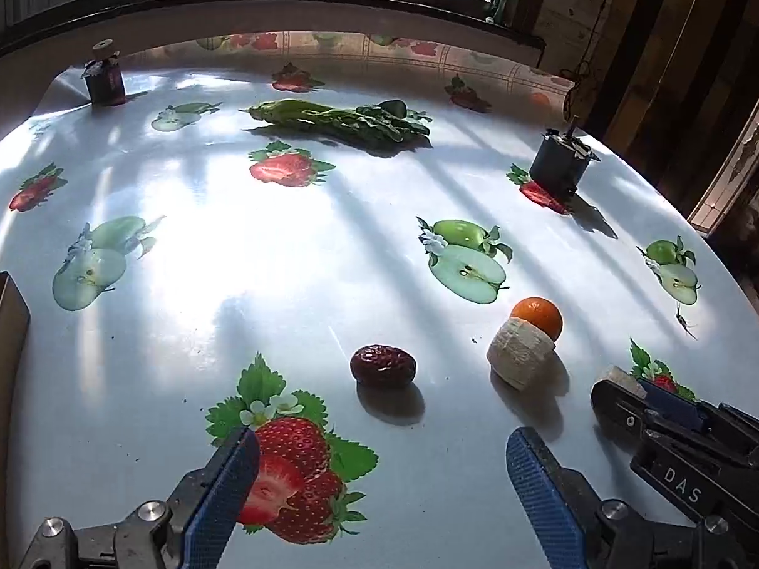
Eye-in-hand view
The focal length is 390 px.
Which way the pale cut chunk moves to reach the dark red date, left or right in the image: left.
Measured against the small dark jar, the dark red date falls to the right in the image.
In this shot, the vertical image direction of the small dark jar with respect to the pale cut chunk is up.
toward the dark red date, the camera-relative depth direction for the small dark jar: closer
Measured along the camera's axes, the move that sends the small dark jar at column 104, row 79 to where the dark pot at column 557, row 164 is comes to 590 millimetres to the right, 179 millimetres down and 7 millimetres forward.
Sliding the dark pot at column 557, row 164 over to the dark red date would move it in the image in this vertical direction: down.
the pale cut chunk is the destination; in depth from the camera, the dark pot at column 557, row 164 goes closer
